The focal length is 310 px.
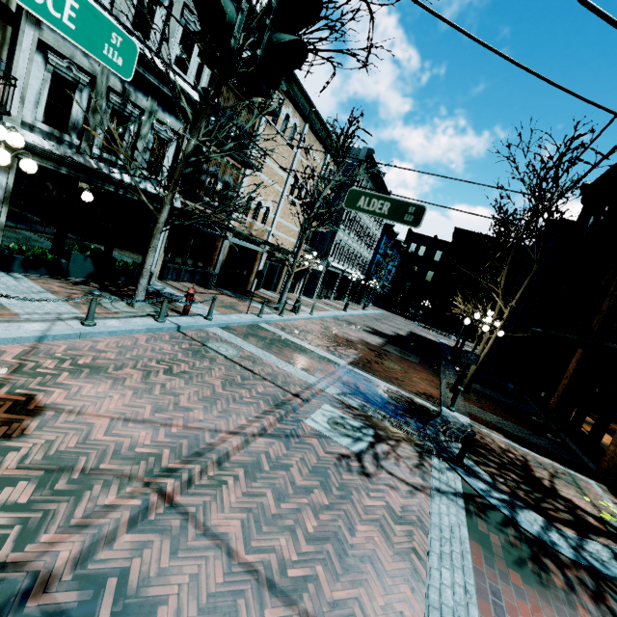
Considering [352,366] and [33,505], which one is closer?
[33,505]

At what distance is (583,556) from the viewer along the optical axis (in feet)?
17.4

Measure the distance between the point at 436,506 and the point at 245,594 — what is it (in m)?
3.71

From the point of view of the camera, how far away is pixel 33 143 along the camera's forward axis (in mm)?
8078

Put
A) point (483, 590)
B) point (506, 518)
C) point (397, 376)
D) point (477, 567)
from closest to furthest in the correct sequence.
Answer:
1. point (483, 590)
2. point (477, 567)
3. point (506, 518)
4. point (397, 376)

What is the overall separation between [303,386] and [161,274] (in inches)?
371

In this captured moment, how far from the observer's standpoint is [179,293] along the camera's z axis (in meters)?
12.9

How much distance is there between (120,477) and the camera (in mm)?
3736

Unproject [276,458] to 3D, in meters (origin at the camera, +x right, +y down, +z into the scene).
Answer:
(-0.53, 2.47, 5.09)

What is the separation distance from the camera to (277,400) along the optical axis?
7055 mm

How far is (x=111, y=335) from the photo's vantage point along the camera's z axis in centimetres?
727

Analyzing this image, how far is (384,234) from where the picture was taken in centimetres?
4066

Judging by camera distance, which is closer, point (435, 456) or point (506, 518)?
point (506, 518)

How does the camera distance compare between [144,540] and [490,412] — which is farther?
[490,412]

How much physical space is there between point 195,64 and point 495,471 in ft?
53.1

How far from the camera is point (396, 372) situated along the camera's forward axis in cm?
1339

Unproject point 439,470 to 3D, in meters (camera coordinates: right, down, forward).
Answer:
(2.76, 3.43, 6.52)

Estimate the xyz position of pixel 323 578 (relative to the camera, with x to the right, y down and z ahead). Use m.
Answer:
(0.16, 2.98, 3.40)

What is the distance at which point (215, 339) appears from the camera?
948 centimetres

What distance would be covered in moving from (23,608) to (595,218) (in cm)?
2687

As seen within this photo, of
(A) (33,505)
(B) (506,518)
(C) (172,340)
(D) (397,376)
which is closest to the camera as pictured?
(A) (33,505)

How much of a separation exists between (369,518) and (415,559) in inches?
28.3

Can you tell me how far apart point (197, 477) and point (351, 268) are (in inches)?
1279
